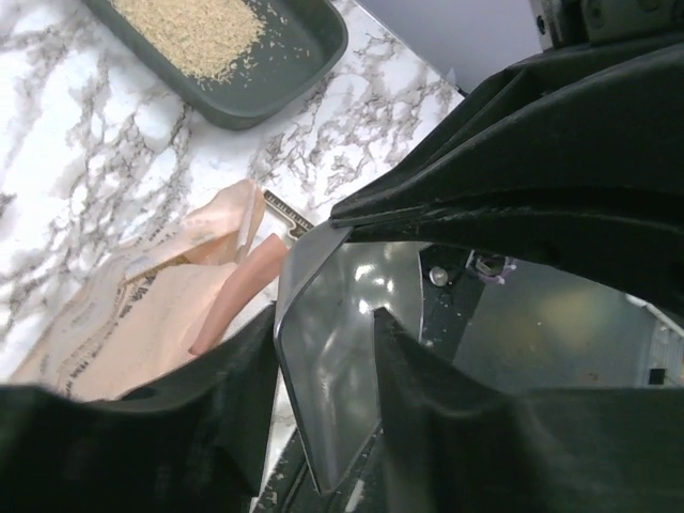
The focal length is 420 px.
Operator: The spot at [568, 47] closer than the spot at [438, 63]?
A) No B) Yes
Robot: B
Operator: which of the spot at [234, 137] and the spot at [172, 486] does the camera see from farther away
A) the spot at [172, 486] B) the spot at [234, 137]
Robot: B
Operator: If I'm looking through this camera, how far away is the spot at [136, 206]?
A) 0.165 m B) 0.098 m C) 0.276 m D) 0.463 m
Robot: D
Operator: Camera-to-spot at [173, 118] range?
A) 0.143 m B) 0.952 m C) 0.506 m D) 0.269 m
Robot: C
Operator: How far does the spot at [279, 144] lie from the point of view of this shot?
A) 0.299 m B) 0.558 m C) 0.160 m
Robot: B
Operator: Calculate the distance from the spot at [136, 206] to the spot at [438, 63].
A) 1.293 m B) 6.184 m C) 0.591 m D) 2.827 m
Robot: C
